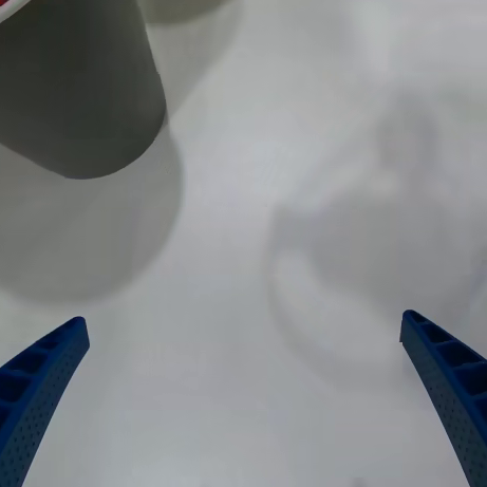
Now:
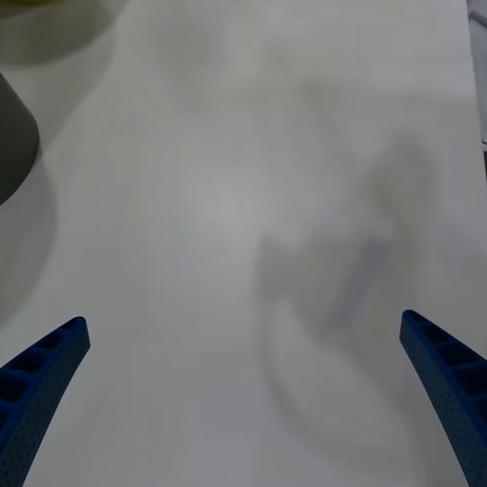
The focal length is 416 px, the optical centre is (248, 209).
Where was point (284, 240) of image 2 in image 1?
[402, 240]
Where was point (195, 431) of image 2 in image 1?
[308, 401]
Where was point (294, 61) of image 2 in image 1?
[425, 60]
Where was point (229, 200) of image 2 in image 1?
[351, 193]
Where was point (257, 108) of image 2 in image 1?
[384, 104]
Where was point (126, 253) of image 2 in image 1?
[249, 230]
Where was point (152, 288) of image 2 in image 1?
[274, 268]
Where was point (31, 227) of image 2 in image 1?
[157, 192]
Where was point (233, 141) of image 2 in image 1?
[359, 134]
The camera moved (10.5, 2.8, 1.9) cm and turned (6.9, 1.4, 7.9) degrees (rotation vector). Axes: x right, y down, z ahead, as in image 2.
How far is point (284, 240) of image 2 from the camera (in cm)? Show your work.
In image 1: (402, 240)
Lens distortion: small
With the camera's turn undone = (402, 240) rotated by (-6.9, -1.4, -7.9) degrees = (399, 269)
Disparity in x = 399 - 284 = 115 px
Pixels from centre = 399 - 248 = 151 px
Depth = (focal length * move right - pixels from centre * move ahead) / disparity = (416 * 10.5 - 151 * 1.9) / 115 = (4368 - 286.9) / 115 = 4081.1 / 115 = 35.5 cm
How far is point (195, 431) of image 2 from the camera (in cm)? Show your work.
In image 1: (308, 401)
Lens distortion: small
With the camera's turn undone = (308, 401) rotated by (-6.9, -1.4, -7.9) degrees = (332, 454)
Disparity in x = 332 - 195 = 137 px
Pixels from centre = 332 - 248 = 84 px
Depth = (focal length * move right - pixels from centre * move ahead) / disparity = (416 * 10.5 - 84 * 1.9) / 137 = (4368 - 159.6) / 137 = 4208.4 / 137 = 30.7 cm
